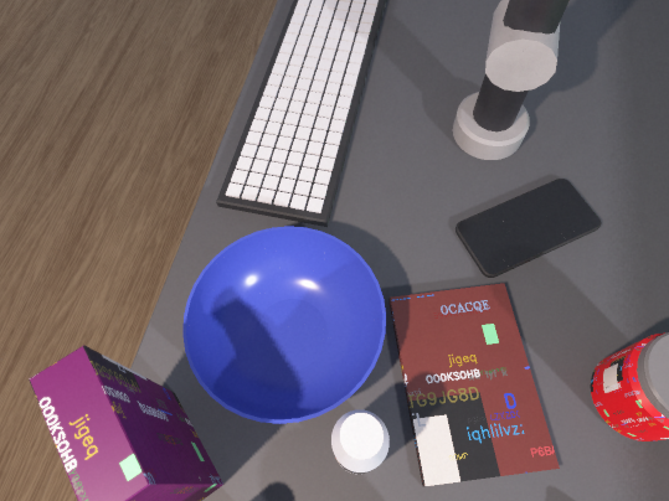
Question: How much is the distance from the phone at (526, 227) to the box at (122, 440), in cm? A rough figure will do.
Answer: About 44 centimeters, straight-line.

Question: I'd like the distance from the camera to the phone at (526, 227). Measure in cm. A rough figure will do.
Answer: Around 54 centimeters.

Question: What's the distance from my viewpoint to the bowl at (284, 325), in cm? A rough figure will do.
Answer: About 50 centimeters.

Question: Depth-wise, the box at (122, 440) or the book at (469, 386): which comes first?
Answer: It's the box.

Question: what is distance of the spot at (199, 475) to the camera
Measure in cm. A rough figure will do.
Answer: Estimated at 39 centimeters.

